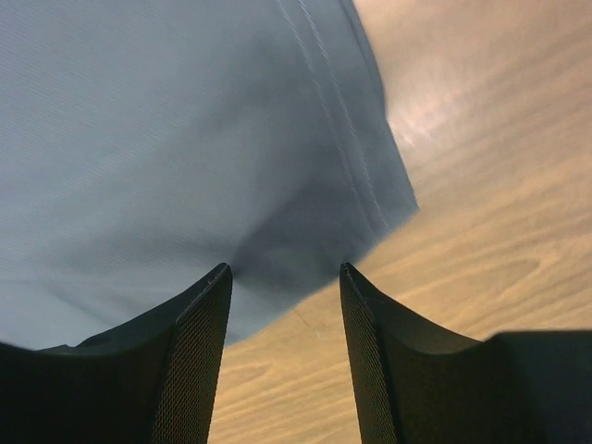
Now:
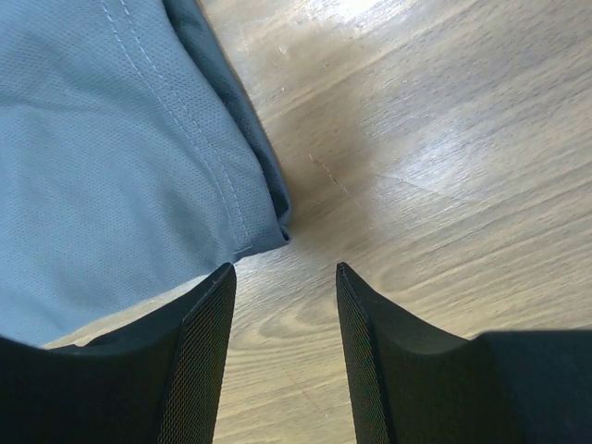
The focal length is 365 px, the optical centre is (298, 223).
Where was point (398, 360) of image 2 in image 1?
on the gripper
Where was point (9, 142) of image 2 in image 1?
out of view
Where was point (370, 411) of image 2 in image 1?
on the gripper
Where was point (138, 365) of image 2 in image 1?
on the gripper
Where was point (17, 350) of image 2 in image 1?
on the gripper
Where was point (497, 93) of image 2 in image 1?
out of view
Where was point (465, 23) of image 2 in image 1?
out of view
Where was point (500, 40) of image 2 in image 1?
out of view
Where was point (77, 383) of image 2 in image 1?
on the gripper
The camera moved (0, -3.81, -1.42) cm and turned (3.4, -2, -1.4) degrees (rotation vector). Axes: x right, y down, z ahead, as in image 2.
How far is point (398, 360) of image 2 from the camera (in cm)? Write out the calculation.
In image 1: it moves with the camera, so can't triangulate
Estimated depth: about 5.6 cm
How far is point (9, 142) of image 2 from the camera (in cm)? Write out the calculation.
In image 1: out of view, so can't triangulate
Estimated depth: about 15.2 cm
